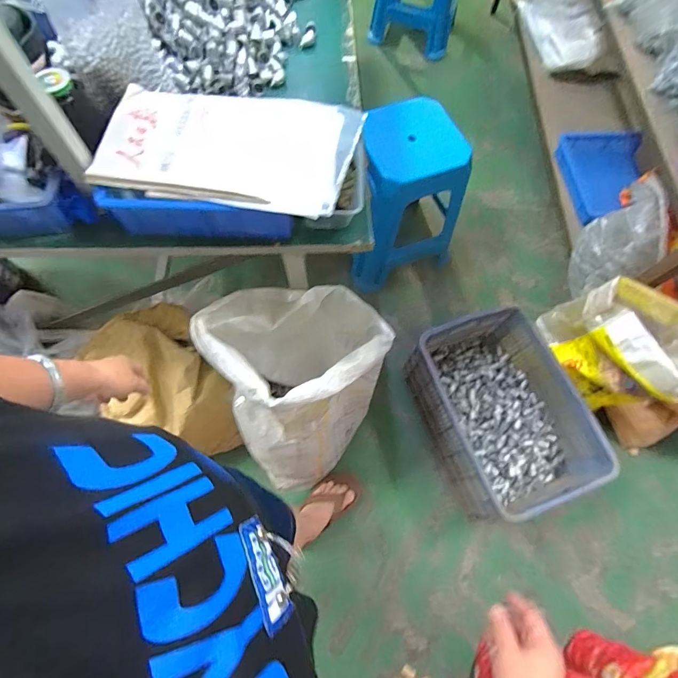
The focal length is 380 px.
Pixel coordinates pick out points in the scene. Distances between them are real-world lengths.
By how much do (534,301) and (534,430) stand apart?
1.770ft

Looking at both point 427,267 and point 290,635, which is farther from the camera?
point 427,267

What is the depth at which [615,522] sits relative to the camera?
45.06 inches

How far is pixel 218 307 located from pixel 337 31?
669 mm

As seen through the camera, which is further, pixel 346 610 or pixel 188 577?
pixel 346 610

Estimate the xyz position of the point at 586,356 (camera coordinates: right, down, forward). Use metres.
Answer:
(0.684, 0.048, 1.048)

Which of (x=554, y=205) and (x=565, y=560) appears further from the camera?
(x=554, y=205)

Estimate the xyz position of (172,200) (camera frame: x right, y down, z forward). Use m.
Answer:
(-0.247, -0.205, 0.561)

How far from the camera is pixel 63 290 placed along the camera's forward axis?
4.514ft

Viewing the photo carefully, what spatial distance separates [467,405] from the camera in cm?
113.2

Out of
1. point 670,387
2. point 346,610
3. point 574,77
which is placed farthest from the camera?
point 574,77

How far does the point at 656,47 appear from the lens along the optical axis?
1.033 m

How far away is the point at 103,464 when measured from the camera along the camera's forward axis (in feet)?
0.552

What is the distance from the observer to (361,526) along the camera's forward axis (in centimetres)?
111.7

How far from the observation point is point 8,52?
0.425 meters

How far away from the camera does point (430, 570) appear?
1104 mm

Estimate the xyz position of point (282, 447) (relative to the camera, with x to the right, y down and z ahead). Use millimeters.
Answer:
(-134, 257, 901)

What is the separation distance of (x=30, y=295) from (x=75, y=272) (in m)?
0.279

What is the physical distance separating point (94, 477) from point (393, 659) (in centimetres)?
119.6

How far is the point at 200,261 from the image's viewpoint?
903 millimetres

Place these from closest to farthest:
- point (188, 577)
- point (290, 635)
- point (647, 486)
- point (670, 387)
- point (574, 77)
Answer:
1. point (188, 577)
2. point (290, 635)
3. point (670, 387)
4. point (647, 486)
5. point (574, 77)

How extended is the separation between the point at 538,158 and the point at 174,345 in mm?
1708

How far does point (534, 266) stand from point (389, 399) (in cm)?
78.5
